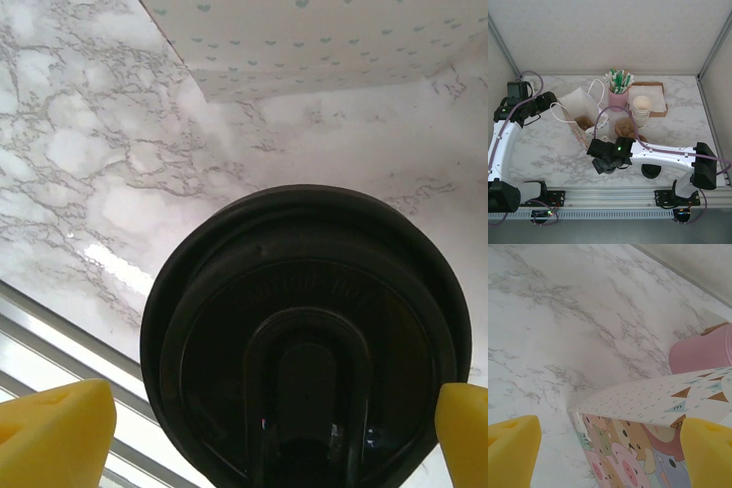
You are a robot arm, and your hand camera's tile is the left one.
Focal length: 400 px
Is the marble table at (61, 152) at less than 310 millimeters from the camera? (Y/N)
Y
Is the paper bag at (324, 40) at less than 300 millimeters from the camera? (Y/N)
Y
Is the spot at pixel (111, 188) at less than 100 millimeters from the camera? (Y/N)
N
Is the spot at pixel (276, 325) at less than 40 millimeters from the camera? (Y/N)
N
